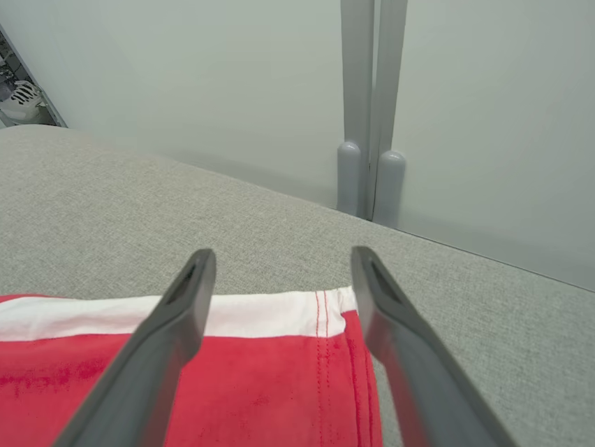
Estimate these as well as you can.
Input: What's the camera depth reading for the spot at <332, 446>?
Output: 15.9 centimeters
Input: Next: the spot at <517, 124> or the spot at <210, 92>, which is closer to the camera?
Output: The spot at <517, 124>
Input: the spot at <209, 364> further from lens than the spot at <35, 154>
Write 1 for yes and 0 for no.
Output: 0
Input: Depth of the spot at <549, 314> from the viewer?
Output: 21.0 centimeters
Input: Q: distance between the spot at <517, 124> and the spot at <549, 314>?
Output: 29.0 centimeters
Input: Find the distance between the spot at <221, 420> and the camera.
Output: 16.9 centimeters
